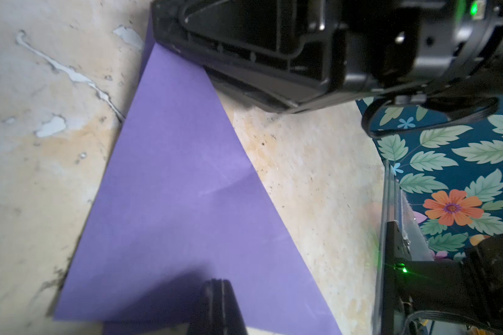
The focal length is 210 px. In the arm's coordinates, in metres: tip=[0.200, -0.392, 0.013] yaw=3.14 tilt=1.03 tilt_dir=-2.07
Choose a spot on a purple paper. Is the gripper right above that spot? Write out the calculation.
Purple paper: at (185, 223)
Going straight down, the gripper lands at: (211, 288)
Error right in the image ≈ -0.019 m
Error up in the image ≈ 0.027 m
Image right, in the arm's axes = (cos(yaw), sin(yaw)) = (cos(3.14), sin(3.14)) = (-1.000, 0.002)
Image up, in the arm's axes = (-sin(yaw), cos(yaw)) = (-0.002, -1.000)
Move = error right × image right + error up × image up = -0.019 × (-1.000, 0.002) + 0.027 × (-0.002, -1.000) = (0.019, -0.027) m
Goal = tip + move = (0.200, -0.392) + (0.019, -0.027) = (0.219, -0.419) m
Distance to move = √(0.019² + (-0.027)²) = 0.033 m
Lined up (within 0.02 m)? 0.033 ≥ 0.02, so no
